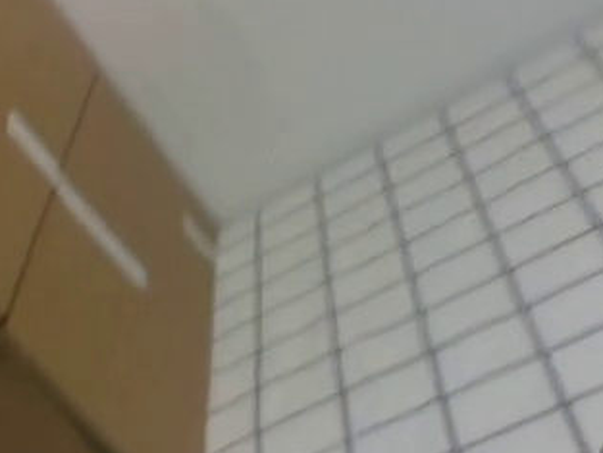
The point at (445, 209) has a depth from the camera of 67cm.
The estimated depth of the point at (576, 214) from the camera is 59cm.
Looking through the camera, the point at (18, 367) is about 45cm away.
